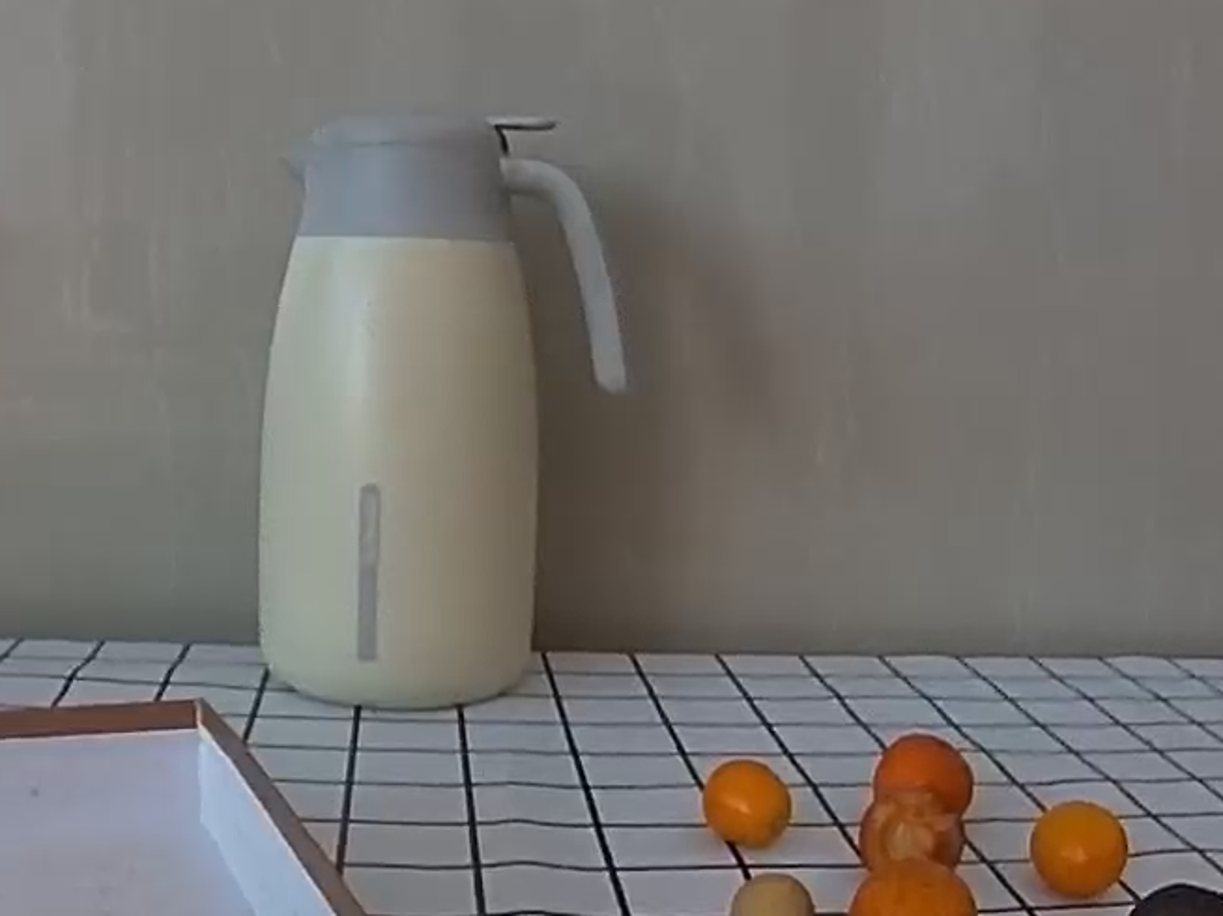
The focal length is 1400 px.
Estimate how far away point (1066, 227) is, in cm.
73.2
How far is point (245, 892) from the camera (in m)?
0.450
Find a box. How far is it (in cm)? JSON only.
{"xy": [71, 888], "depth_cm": 45.0}
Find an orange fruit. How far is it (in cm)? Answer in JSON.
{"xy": [913, 915], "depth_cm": 39.0}
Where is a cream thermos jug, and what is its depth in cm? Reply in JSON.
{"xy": [404, 331], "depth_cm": 61.7}
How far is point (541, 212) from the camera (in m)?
0.710
